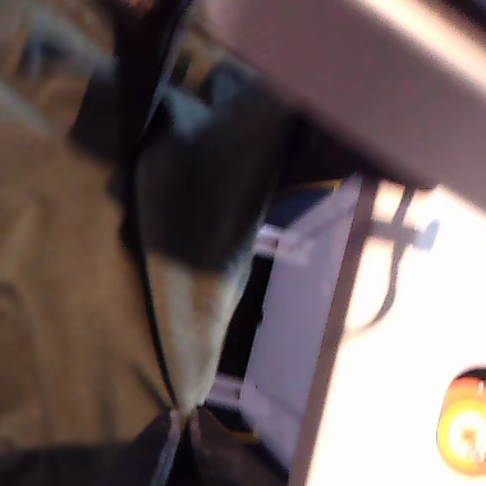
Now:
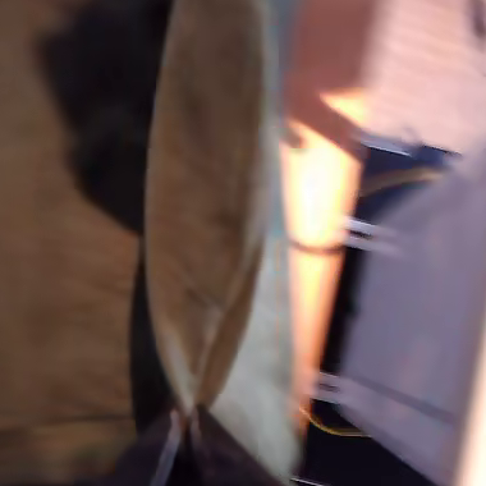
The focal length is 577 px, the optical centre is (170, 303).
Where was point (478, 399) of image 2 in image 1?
[317, 450]
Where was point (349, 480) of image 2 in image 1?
out of view
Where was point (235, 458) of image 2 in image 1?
on the gripper
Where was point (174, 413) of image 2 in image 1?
on the gripper
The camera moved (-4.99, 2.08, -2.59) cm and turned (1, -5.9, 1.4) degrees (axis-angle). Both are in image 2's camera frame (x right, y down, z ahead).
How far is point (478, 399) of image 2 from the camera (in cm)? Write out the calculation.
In image 1: (317, 450)
Lens distortion: small
With the camera's turn undone = (317, 450) rotated by (-1, 5.9, -1.4) degrees = (387, 461)
Disparity in x = 387 - 478 = -91 px
Pixels from centre = 387 - 170 = 217 px
Depth = (focal length * move right - pixels from centre * move ahead) / disparity = (577 * (-4.99) - 217 * (-2.59)) / (-91) = (-2879.23 - (-562.03)) / (-91) = -2317.2 / (-91) = 25.5 cm
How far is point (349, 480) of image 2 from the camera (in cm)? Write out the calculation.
In image 1: out of view, so can't triangulate
Estimated depth: about 89.8 cm
